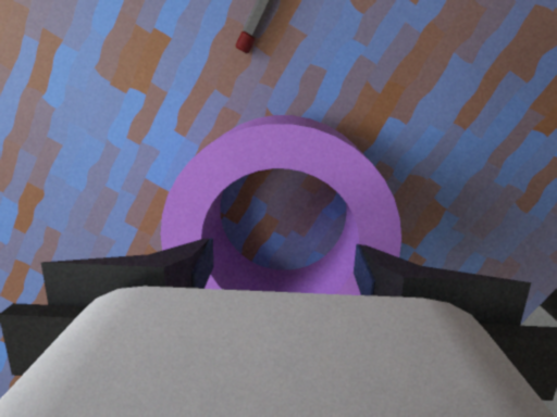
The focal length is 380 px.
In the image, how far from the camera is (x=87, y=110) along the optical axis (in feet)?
0.706

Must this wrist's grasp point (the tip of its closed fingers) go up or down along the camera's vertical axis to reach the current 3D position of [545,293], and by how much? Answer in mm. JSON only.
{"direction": "down", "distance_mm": 35}

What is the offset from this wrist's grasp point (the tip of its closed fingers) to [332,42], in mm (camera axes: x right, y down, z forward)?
(26, -105, 50)

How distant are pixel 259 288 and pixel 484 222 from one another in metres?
0.138

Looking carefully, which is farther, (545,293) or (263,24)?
(545,293)

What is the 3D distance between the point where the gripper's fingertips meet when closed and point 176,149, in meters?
0.108

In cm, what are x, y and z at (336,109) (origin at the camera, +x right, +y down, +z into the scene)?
(3.2, -5.4, 20.9)

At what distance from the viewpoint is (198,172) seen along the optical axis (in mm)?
174

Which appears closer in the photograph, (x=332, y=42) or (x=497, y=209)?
(x=332, y=42)

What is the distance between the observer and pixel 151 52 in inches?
8.03

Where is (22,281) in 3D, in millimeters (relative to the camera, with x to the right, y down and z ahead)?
(-170, 49, 252)

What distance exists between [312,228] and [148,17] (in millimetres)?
146

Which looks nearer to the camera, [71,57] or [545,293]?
[71,57]

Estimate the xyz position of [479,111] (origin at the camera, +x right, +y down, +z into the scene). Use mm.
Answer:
(108, -52, 206)

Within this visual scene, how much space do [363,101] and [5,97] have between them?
0.656 feet

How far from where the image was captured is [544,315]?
3.170 feet

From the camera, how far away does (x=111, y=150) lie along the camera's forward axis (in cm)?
22.2

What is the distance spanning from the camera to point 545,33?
7.58 inches

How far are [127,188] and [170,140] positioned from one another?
4.0 cm

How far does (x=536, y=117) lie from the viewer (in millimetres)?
205

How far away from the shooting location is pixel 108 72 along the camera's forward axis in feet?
0.683

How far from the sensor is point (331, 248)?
0.235 meters

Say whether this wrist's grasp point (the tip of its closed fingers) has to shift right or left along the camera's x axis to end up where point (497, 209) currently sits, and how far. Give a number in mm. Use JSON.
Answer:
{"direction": "right", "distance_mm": 126}

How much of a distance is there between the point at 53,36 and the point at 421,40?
0.194 metres

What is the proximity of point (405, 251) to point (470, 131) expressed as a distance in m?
0.078
